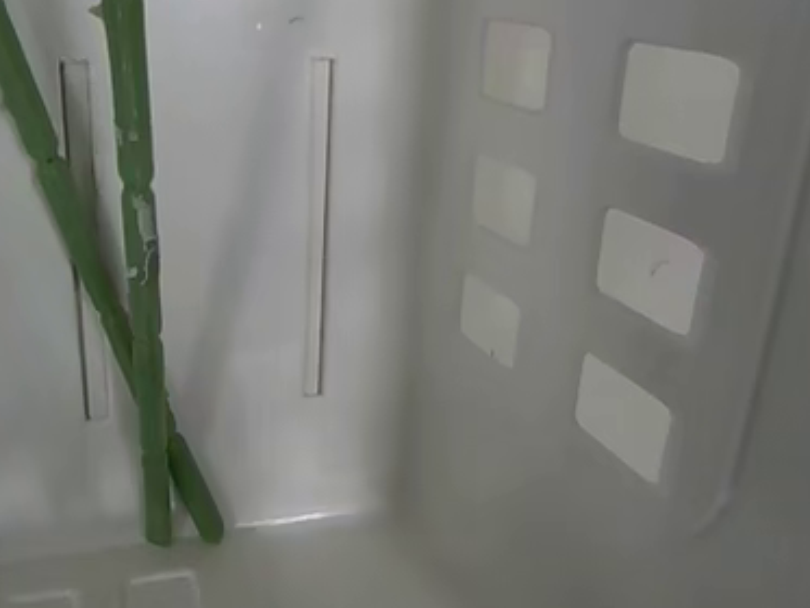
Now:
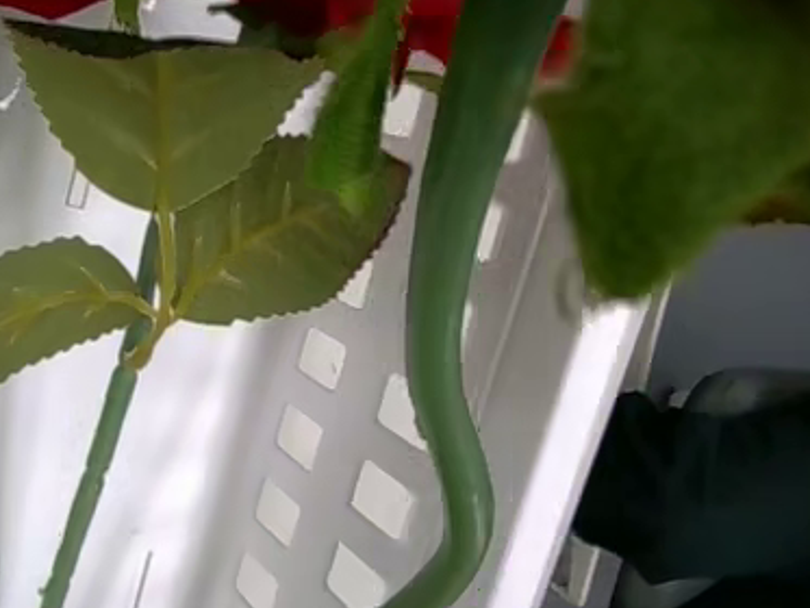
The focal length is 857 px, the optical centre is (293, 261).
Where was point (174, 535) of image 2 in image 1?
[366, 23]
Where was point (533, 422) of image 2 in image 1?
out of view
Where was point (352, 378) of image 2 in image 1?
out of view
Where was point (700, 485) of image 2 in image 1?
out of view
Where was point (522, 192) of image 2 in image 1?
out of view
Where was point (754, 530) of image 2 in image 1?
out of view
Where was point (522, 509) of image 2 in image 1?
out of view
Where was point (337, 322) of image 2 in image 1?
out of view
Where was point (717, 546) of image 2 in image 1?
out of view
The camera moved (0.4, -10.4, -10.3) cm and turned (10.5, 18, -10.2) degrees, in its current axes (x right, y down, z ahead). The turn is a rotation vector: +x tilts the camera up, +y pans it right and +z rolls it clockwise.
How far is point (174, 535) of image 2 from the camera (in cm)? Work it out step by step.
In image 1: (366, 23)
Lens distortion: small
With the camera's turn undone = (366, 23) rotated by (-10.5, -18, 10.2) degrees = (123, 176)
Parallax in y = 176 - 535 = -359 px
Pixels from centre = 176 - 261 = -85 px
Depth = (focal length * move down - pixels from centre * move ahead) / parallax = (857 * (-10.4) - (-85) * (-10.3)) / (-359) = (-8912.8 - 875.5) / (-359) = -9788.3 / (-359) = 27.3 cm
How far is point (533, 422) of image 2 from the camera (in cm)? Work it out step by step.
In image 1: out of view, so can't triangulate
Depth: about 19.1 cm
